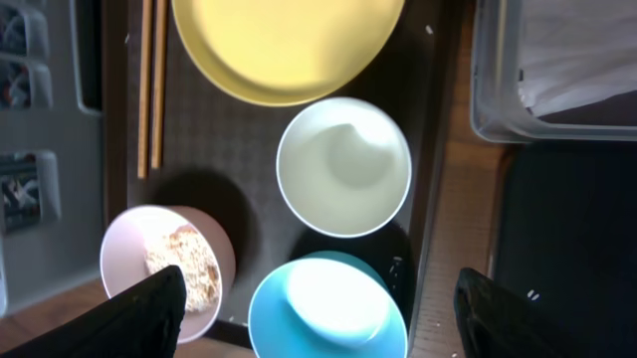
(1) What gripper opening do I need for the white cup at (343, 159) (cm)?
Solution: 7.5 centimeters
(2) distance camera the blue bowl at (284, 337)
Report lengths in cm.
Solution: 27.1 centimeters
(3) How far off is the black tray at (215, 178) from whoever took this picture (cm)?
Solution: 29.2 centimeters
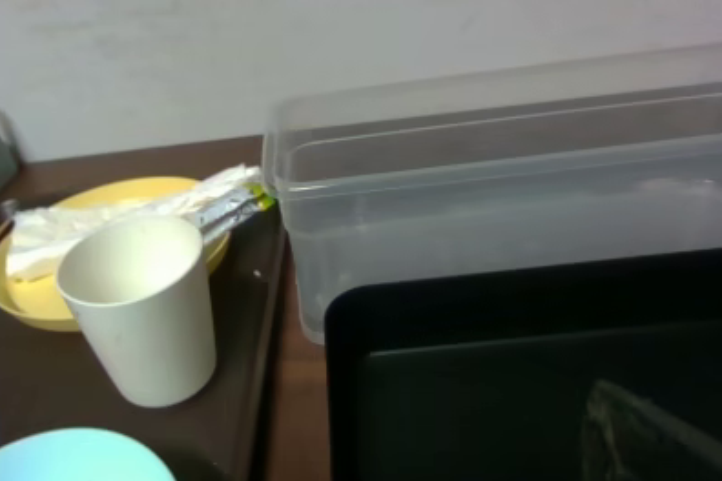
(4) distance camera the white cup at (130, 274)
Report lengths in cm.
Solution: 33.0 centimeters
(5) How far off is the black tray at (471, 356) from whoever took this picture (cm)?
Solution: 31.7 centimeters
